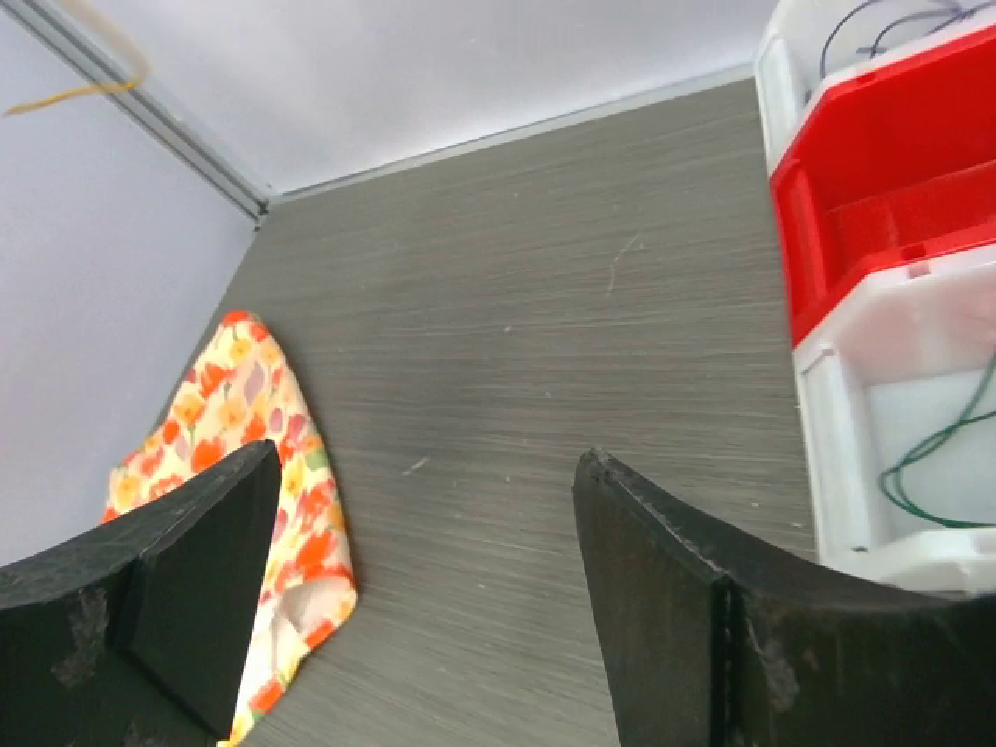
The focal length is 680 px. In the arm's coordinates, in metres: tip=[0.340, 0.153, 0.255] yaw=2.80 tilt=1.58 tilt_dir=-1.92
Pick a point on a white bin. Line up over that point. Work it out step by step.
White bin: at (892, 357)
Where the gripper would land: (727, 705)
Offset right in the image: about 0.120 m
Offset up in the image: about 0.121 m
Image right, in the arm's axes = (cos(yaw), sin(yaw)) = (cos(2.80), sin(2.80)) = (-0.942, 0.335)
Image up, in the arm's axes = (-sin(yaw), cos(yaw)) = (-0.335, -0.942)
Move = offset right * image right + offset up * image up = 0.120 * (-0.942, 0.335) + 0.121 * (-0.335, -0.942) = (-0.154, -0.074) m
Target = tip + move = (0.340, 0.153) + (-0.154, -0.074) = (0.186, 0.079) m
Distance to move = sqrt((-0.154)^2 + (-0.074)^2) = 0.171 m
Already lined up (within 0.02 m)? 0.171 >= 0.02, so no
